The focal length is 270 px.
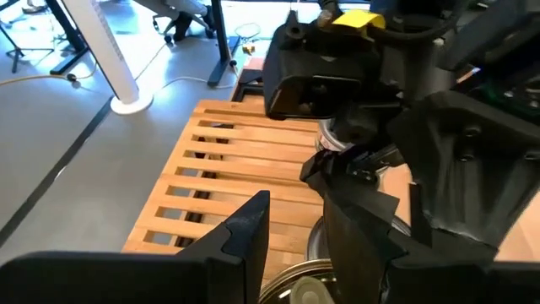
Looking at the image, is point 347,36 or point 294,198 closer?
point 347,36

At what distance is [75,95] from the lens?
6.512ft

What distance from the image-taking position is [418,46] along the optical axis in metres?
0.13

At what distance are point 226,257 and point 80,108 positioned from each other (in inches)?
90.66

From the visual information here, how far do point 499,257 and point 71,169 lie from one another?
1.90m

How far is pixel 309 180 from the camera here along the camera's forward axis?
197 mm

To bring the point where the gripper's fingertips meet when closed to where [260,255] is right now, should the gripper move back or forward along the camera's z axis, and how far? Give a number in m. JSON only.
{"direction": "back", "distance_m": 0.031}

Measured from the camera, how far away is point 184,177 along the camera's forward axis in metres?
0.31

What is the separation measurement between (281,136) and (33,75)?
2665 millimetres

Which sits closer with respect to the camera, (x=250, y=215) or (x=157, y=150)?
(x=250, y=215)

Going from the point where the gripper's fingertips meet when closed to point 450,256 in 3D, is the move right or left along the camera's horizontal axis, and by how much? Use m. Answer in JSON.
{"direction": "right", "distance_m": 0.050}

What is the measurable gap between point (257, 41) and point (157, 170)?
145.9 cm

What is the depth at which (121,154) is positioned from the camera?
5.323 ft

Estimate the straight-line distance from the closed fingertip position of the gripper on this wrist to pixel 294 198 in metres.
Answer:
0.19

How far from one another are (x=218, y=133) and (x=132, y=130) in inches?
64.22

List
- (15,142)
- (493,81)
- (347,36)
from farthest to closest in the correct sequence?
(15,142) → (347,36) → (493,81)

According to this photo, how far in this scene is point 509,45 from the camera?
0.280 ft

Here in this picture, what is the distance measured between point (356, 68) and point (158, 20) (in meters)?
3.09

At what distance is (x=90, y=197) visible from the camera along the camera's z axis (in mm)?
1443

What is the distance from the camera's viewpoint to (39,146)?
1.68 m

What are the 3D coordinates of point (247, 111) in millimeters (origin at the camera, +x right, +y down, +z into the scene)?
(-35, -60, 383)

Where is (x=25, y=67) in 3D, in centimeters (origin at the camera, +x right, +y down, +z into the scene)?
(-200.4, -70.4, 219.4)

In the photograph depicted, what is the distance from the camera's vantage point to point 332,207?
0.298ft

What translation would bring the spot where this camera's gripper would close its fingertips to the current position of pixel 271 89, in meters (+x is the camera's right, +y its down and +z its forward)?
(-0.011, -0.053, 0.032)

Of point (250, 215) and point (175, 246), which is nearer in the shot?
point (250, 215)

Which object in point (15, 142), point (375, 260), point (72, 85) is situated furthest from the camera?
point (72, 85)

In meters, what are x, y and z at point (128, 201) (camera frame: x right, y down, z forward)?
(-0.750, 0.243, 1.416)
